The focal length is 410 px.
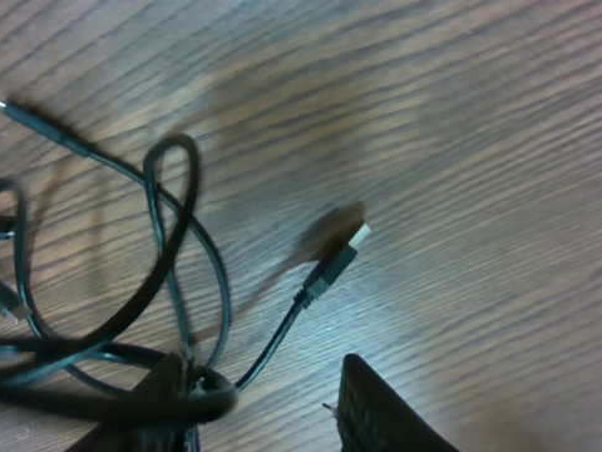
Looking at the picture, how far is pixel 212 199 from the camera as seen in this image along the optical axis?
18.8cm

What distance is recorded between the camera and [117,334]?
0.214 metres

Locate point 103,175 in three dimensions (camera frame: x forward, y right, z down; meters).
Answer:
(0.179, -0.090, -0.023)

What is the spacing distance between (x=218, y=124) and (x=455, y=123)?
10.4 cm

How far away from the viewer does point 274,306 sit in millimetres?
213

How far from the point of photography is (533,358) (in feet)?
0.786

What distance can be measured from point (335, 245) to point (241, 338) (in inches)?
2.89

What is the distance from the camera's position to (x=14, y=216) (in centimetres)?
18.3

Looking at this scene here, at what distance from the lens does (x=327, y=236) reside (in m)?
0.200

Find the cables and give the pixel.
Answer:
(166, 251)

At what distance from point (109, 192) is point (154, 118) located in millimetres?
42

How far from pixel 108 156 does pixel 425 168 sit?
14.4 cm

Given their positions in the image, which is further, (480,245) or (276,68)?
(480,245)

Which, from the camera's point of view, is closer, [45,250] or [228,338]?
[45,250]

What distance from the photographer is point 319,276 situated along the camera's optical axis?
204 mm

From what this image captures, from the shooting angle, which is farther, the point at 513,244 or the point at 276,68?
the point at 513,244

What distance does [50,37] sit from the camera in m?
0.156

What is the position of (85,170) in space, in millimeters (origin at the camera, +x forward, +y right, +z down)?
(178, -97, -25)

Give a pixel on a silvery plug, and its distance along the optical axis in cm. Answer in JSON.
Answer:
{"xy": [344, 256], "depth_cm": 20.0}
